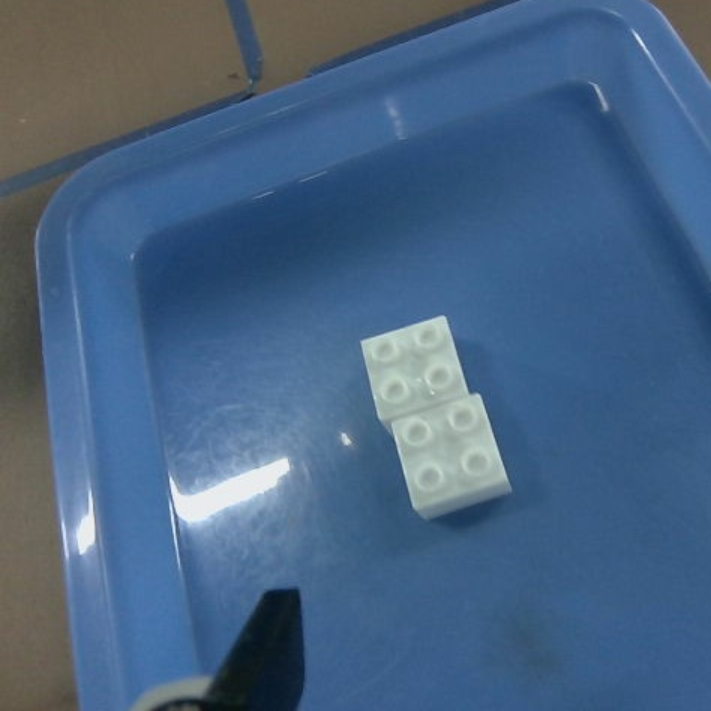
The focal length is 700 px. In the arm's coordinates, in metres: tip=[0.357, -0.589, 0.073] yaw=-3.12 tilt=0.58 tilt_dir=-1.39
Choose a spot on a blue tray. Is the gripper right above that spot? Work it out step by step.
Blue tray: pixel (531, 171)
Spot straight below the gripper: (523, 627)
Offset right in the picture ≈ 0.015 m
Offset up in the picture ≈ 0.177 m
Picture right, in the arm's axes = (cos(yaw), sin(yaw)) = (cos(-3.12), sin(-3.12)) = (-1.000, -0.022)
Picture up, in the arm's axes = (-sin(yaw), cos(yaw)) = (0.022, -1.000)
Move = offset right × picture right + offset up × picture up = 0.015 × (-1.000, -0.022) + 0.177 × (0.022, -1.000) = (-0.011, -0.177) m
Goal = tip + move = (0.357, -0.589) + (-0.011, -0.177) = (0.346, -0.766) m
Distance to move = √((-0.011)² + (-0.177)²) = 0.177 m
Lined up (within 0.02 m)? 0.177 ≥ 0.02, so no
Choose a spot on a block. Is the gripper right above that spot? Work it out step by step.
Block: pixel (453, 471)
Spot straight below the gripper: (523, 627)
Offset right in the picture ≈ -0.018 m
Offset up in the picture ≈ 0.045 m
Picture right, in the arm's axes = (cos(yaw), sin(yaw)) = (cos(-3.12), sin(-3.12)) = (-1.000, -0.022)
Picture up, in the arm's axes = (-sin(yaw), cos(yaw)) = (0.022, -1.000)
Move = offset right × picture right + offset up × picture up = -0.018 × (-1.000, -0.022) + 0.045 × (0.022, -1.000) = (0.019, -0.045) m
Goal = tip + move = (0.357, -0.589) + (0.019, -0.045) = (0.376, -0.634) m
Distance to move = √(0.019² + (-0.045)²) = 0.049 m
Lined up (within 0.02 m)? 0.049 ≥ 0.02, so no
